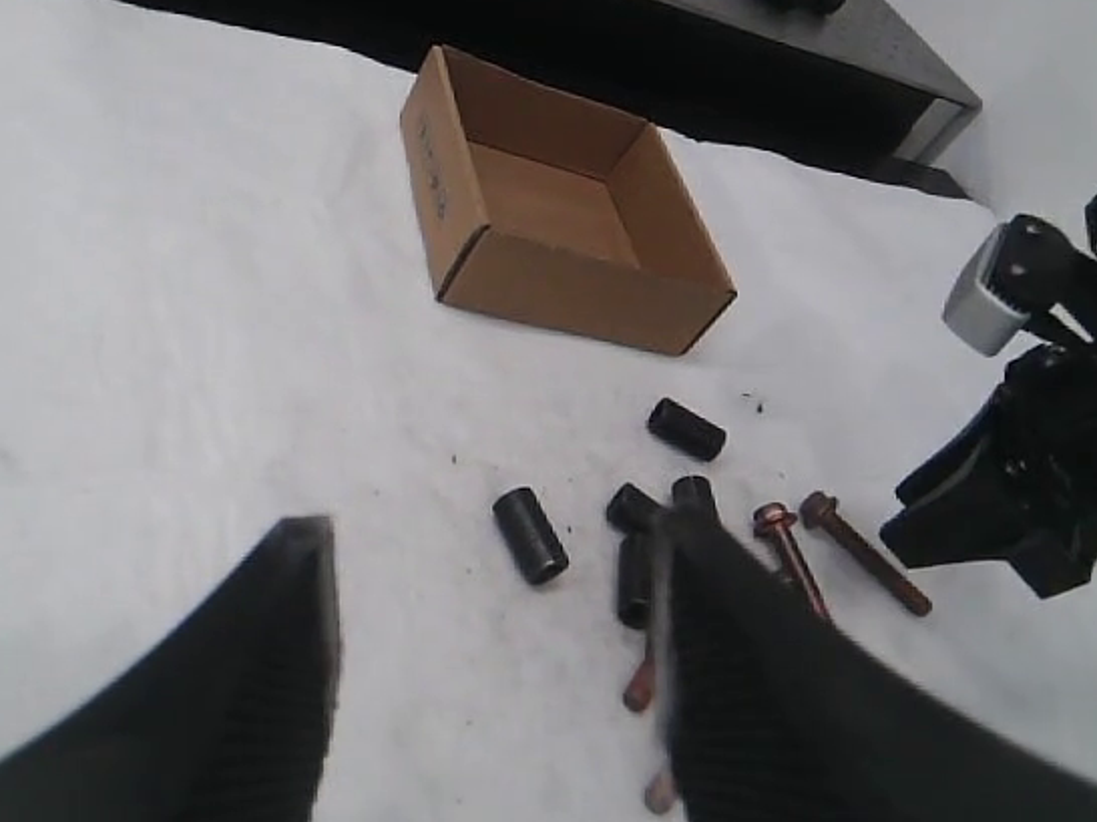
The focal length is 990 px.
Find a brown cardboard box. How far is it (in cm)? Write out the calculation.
Pixel: (559, 224)
Edge pixels: (408, 160), (730, 279)
Apparent span = √((730 - 408)² + (279 - 160)²) = 343 px
Physical span ≈ 17.8 cm
Depth = focal length · physical span / apparent span = 990 · 17.8 / 343 = 51.4 cm
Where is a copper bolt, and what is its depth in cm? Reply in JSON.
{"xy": [818, 511], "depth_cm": 47.4}
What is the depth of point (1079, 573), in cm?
34.8
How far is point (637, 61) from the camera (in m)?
0.787
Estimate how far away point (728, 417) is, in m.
0.512
